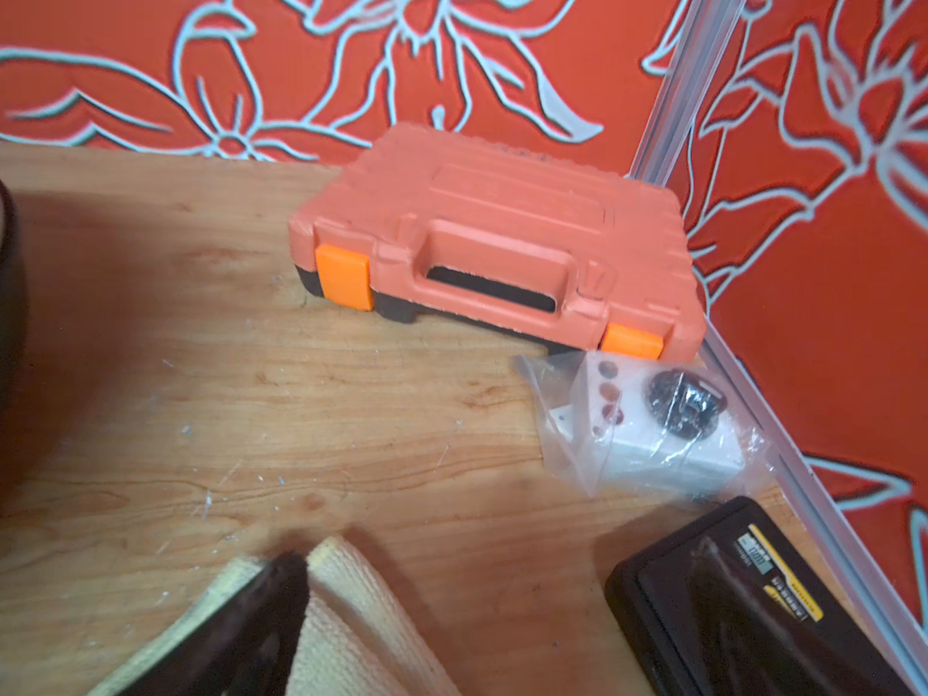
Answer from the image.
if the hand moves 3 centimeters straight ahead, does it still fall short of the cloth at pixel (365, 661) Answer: no
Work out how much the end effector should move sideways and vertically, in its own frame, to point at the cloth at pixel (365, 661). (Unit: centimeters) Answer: 5.0 to the left; 7.4 down
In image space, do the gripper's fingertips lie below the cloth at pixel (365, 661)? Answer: no
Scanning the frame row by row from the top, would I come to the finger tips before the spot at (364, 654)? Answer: yes
